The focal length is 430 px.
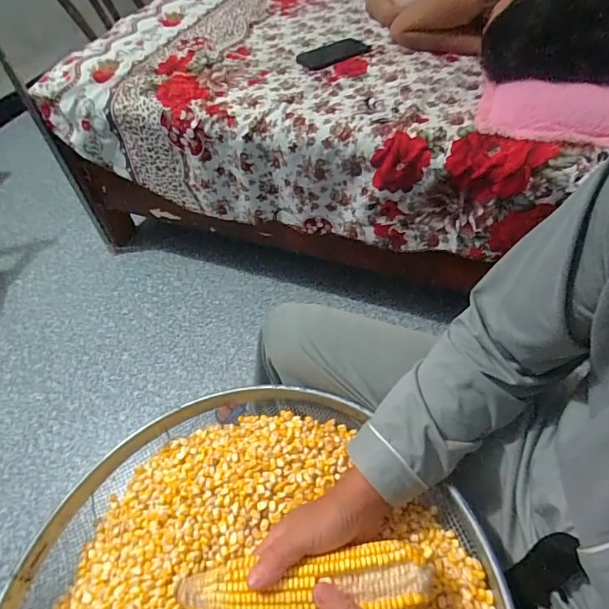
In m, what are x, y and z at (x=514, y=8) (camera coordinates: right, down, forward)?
(0.389, -0.547, 0.781)

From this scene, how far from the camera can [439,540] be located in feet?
1.45

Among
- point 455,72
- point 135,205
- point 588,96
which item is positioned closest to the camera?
point 588,96

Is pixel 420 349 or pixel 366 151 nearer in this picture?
pixel 420 349

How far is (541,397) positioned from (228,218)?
2.623 ft

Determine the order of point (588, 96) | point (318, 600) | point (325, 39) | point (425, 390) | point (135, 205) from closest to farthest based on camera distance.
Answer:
1. point (318, 600)
2. point (425, 390)
3. point (588, 96)
4. point (325, 39)
5. point (135, 205)

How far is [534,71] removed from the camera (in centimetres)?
85.2

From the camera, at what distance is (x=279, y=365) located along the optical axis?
1.754 feet

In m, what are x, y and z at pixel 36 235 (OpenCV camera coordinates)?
(-0.873, -0.226, 1.430)

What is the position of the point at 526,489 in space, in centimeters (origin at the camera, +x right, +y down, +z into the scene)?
(21.9, 18.2, 42.5)

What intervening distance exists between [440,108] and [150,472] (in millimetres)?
780

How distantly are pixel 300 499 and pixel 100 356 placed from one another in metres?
0.82

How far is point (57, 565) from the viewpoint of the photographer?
83.7cm

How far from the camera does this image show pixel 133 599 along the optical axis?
0.46 meters

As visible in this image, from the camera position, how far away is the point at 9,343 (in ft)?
3.83

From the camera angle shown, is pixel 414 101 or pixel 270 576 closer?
pixel 270 576

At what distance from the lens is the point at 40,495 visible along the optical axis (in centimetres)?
91.7

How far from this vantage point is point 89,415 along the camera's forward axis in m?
1.02

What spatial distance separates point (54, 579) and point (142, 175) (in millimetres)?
855

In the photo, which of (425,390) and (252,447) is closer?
(425,390)

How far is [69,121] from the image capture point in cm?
99.2

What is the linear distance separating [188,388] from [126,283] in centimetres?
42.3

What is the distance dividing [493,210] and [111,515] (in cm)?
74.5
